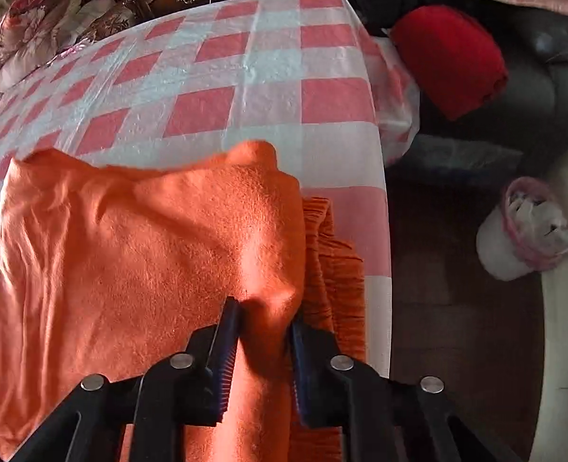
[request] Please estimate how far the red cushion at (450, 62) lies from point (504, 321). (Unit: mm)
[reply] 675 mm
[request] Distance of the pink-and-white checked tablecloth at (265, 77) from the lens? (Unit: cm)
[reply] 23.4 cm
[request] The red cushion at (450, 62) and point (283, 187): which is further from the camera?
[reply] the red cushion at (450, 62)
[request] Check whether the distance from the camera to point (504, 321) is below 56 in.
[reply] yes
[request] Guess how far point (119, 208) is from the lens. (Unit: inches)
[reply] 6.1 in
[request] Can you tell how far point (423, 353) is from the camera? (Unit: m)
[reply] 0.637 m
